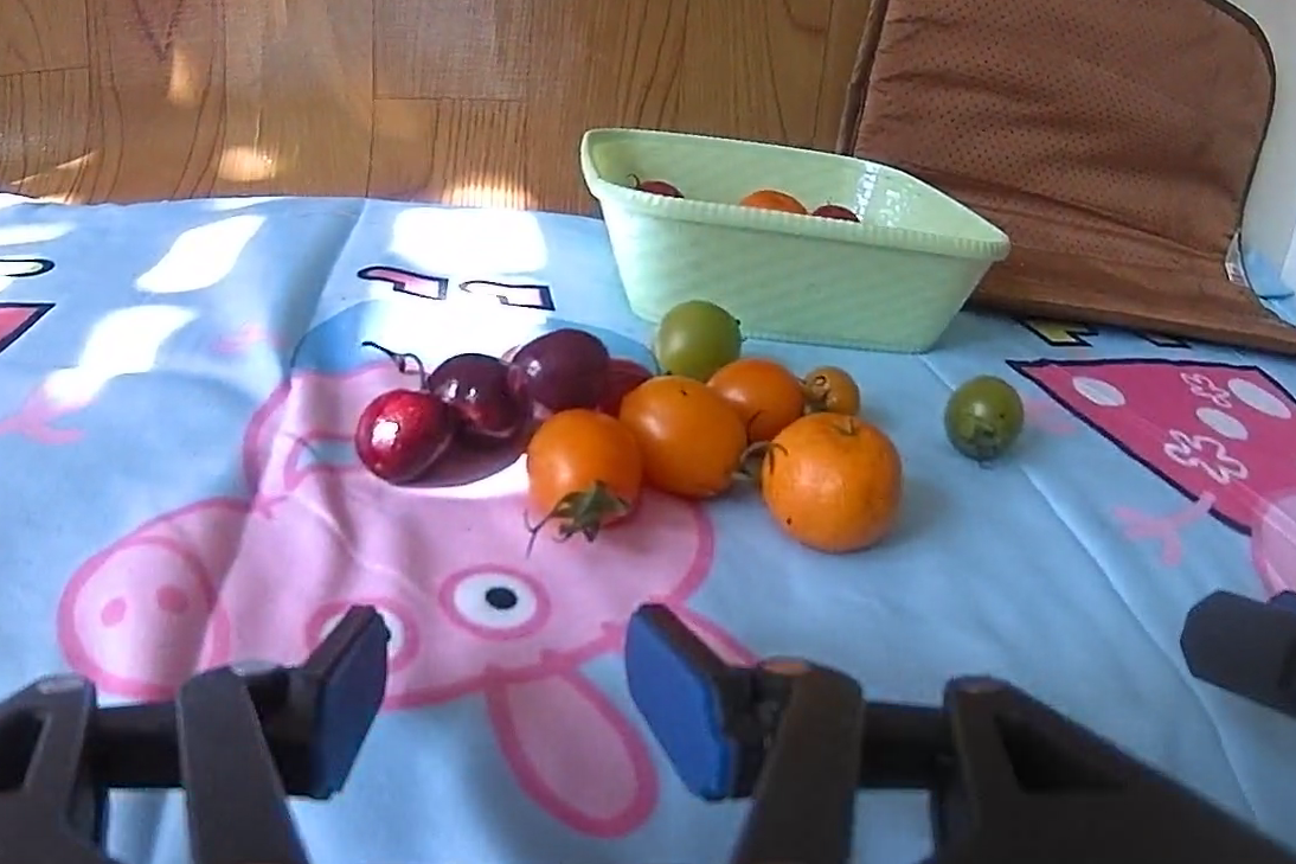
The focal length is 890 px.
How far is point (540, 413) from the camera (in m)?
0.232
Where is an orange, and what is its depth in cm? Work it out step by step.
Pixel: (831, 469)
Endpoints: (827, 551), (834, 415)
Size in the image = sqrt((834 - 827)**2 + (551 - 415)**2) = 136 px
Real size ~ 3.5 cm
Depth = focal length * real size / size in the image = 890 * 3.5 / 136 = 22.9 cm
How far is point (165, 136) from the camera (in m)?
0.480
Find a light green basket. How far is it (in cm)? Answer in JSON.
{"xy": [877, 283], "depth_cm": 31.3}
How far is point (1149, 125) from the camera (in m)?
0.473
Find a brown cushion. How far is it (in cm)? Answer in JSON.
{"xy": [1034, 69], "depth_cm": 45.5}
